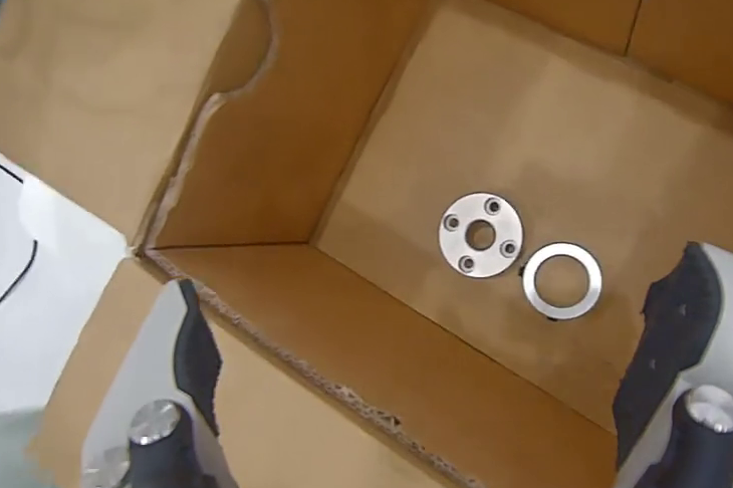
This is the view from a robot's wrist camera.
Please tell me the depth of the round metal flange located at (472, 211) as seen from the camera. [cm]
31.9 cm
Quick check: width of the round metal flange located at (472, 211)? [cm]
5.6 cm
